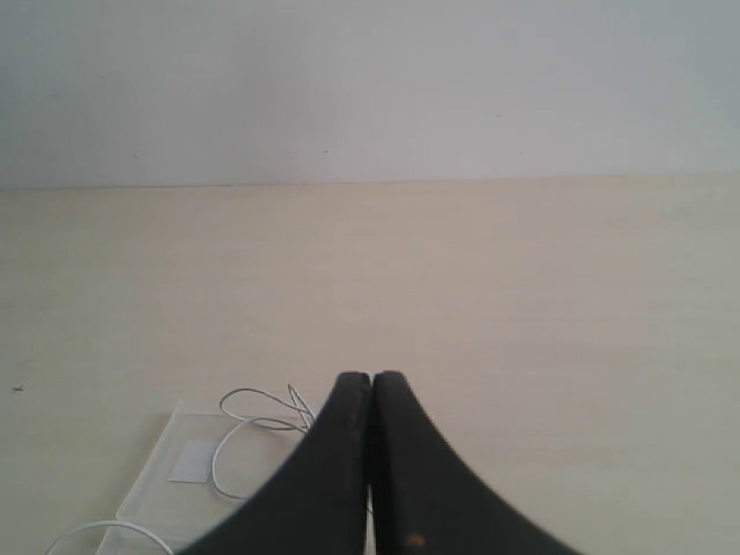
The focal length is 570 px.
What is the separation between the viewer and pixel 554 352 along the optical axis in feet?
1.386

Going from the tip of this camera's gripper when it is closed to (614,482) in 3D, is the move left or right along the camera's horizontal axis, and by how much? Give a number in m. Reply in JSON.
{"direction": "right", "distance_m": 0.137}

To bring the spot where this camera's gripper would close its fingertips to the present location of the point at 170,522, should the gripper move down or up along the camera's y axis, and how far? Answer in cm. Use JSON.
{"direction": "down", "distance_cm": 11.3}

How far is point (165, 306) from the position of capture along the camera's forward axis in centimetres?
50.4

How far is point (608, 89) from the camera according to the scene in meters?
0.638

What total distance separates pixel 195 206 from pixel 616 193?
0.491m

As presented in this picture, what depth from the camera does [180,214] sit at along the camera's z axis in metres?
0.673

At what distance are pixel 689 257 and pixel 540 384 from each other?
0.236 metres

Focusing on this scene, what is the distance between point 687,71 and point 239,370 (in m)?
0.558

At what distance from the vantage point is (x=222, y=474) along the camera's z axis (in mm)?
342

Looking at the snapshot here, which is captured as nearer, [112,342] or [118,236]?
[112,342]

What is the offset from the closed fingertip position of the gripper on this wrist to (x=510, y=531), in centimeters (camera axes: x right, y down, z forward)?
(1.5, -0.2, -5.5)

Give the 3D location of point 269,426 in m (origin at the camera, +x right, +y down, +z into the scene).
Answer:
(-0.064, 0.112, 0.374)

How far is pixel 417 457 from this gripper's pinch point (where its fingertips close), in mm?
38

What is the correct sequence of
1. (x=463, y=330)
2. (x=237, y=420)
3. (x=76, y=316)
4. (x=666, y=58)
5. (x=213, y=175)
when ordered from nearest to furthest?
(x=237, y=420) → (x=463, y=330) → (x=76, y=316) → (x=666, y=58) → (x=213, y=175)

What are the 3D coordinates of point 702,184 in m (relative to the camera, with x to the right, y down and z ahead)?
(0.382, -0.081, 0.658)

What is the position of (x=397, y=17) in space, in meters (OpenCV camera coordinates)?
(0.031, -0.256, 0.618)

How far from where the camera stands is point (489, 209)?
63.4 cm

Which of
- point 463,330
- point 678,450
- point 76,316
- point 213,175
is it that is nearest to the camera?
point 678,450

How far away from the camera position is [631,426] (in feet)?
1.179

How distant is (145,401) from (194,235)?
25.6 cm

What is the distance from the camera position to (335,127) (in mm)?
692

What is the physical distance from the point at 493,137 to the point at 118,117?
0.460 meters

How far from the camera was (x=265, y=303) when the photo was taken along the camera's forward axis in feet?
1.640

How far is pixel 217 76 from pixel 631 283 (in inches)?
19.62

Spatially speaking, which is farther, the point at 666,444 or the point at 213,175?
the point at 213,175

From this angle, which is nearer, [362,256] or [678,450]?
[678,450]
